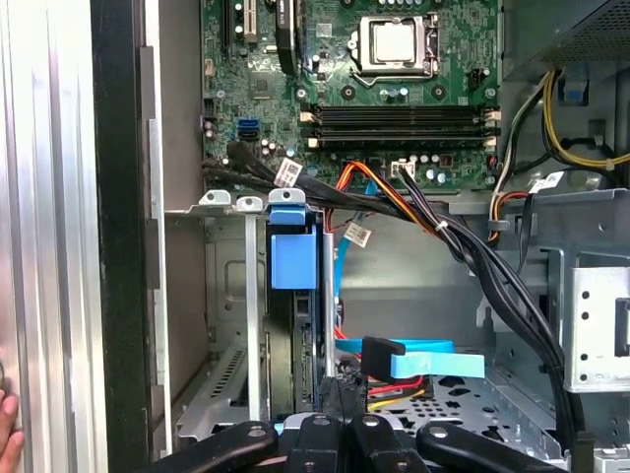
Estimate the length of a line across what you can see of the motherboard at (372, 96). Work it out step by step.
Physical size ~ 24.5 cm
Opposite edges: (204, 96), (497, 96)
Size in the image = 497 - 204 = 293 px
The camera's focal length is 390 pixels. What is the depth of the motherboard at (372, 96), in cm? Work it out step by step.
Distance from the camera = focal length * physical size / size in the image = 390 * 24.5 / 293 = 32.6 cm
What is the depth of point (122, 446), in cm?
17.4
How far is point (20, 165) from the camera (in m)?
0.339
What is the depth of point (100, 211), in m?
0.168
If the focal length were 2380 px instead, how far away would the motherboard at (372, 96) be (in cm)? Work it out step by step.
Distance from the camera = focal length * physical size / size in the image = 2380 * 24.5 / 293 = 199.0 cm
